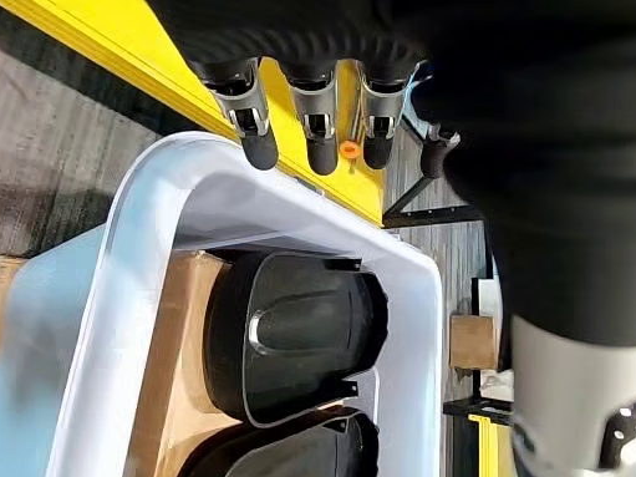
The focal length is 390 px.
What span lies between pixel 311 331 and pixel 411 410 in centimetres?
18.0

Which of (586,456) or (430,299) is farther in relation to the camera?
(430,299)

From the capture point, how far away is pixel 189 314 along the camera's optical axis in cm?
27.4

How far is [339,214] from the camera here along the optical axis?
315mm

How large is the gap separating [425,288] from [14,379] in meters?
0.393

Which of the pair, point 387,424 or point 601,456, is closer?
point 601,456

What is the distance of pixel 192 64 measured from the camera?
10.7 centimetres

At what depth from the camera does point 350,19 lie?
7.0cm

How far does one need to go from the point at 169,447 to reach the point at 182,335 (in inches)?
2.74

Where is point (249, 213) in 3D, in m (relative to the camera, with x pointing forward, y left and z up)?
(0.287, 0.049, 0.018)

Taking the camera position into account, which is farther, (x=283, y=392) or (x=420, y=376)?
(x=420, y=376)

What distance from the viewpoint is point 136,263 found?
182mm

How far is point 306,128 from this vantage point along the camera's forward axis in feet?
0.549

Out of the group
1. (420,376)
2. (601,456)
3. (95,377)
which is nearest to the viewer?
(601,456)

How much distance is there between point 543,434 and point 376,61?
87 millimetres

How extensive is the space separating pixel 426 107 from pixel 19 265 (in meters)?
0.446

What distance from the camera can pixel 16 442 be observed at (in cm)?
26.2

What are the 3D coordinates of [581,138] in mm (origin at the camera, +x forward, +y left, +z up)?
(47, -33, 12)

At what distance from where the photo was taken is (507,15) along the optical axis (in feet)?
0.157

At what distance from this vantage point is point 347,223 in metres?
0.326

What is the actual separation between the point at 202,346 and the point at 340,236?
0.142m

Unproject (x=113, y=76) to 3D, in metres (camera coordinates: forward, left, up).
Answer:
(0.644, 0.318, 0.253)

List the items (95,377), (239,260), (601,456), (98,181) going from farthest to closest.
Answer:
(98,181) → (239,260) → (95,377) → (601,456)
